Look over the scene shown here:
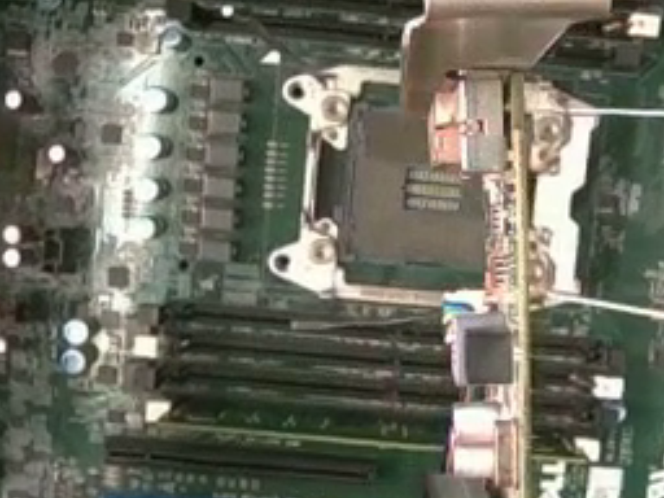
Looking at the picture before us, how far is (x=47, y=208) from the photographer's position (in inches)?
13.55

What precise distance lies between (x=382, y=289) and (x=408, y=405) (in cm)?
4.0

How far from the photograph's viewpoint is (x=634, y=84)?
33.0cm

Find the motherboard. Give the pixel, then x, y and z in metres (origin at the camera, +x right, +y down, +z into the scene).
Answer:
(239, 180), at (-0.029, -0.022, 0.339)

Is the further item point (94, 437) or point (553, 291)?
point (94, 437)

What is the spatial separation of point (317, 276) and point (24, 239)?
3.74 inches

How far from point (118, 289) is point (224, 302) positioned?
0.035 meters

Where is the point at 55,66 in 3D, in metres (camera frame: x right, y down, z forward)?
(-0.088, -0.059, 0.341)

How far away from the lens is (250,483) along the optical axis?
34.6 centimetres

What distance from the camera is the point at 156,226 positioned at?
340mm

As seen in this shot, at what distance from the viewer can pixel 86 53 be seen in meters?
0.340

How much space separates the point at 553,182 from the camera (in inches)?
12.84

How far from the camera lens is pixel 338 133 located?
33.5 cm

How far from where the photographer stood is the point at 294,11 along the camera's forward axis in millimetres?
334

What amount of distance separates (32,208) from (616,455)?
21.1 centimetres

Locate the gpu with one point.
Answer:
(514, 413)

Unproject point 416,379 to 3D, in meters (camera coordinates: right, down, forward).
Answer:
(0.028, 0.044, 0.338)
